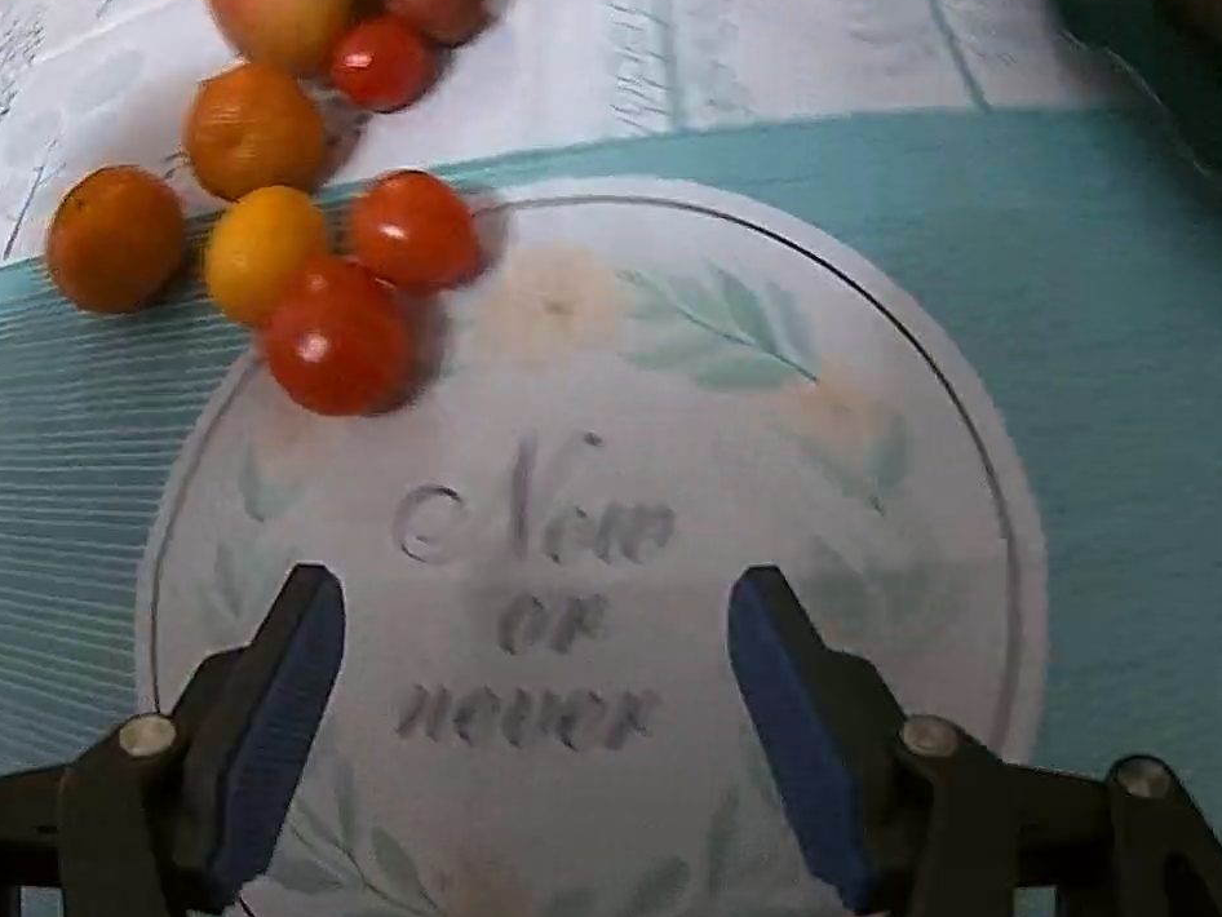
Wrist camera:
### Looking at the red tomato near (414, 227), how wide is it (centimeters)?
3 centimeters

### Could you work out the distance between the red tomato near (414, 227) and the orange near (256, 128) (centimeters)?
6 centimeters

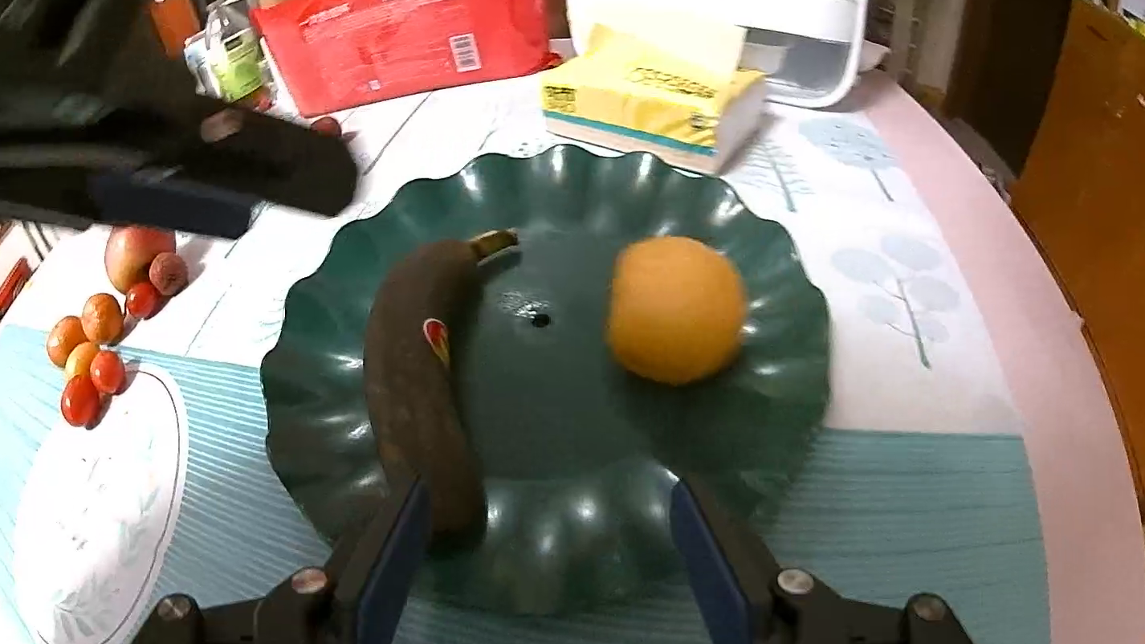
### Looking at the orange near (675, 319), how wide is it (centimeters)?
5 centimeters

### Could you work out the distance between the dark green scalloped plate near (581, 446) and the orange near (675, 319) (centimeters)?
6 centimeters

